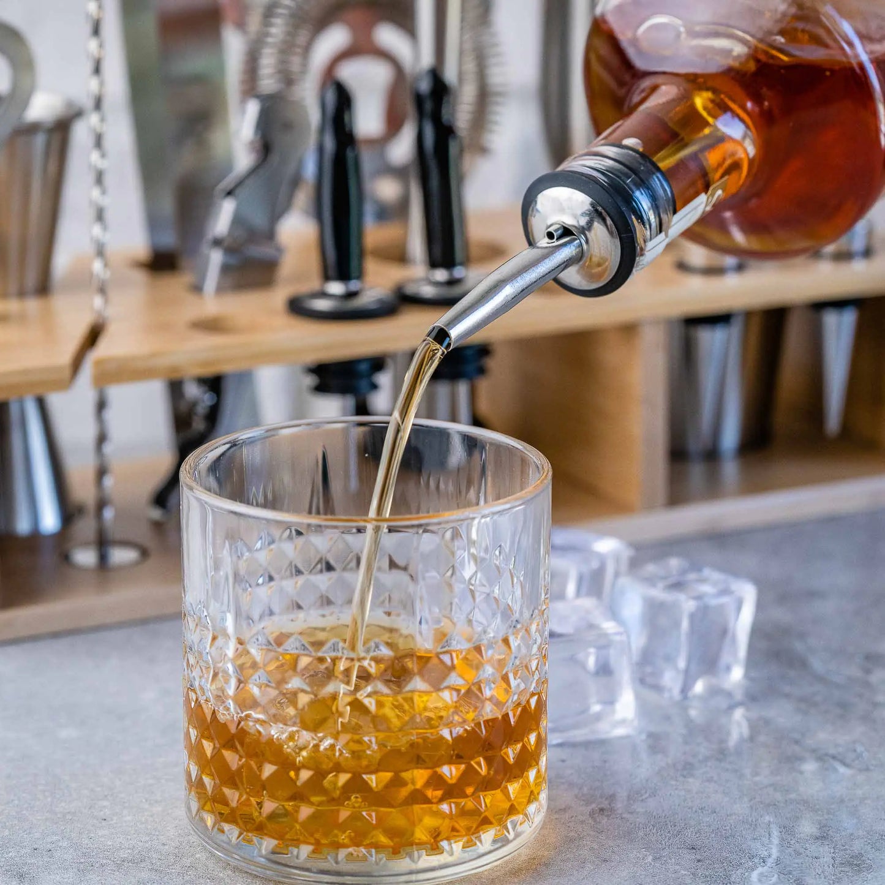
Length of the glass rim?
From one end to the other, the glass rim is roughly 82 mm.
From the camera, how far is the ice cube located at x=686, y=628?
The camera sees the ice cube located at x=686, y=628 at a depth of 578 mm.
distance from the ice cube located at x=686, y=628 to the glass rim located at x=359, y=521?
The real-world distance between the ice cube located at x=686, y=628 and the glass rim located at x=359, y=521 is approximately 143 mm.
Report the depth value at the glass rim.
The glass rim is at a depth of 465 mm.
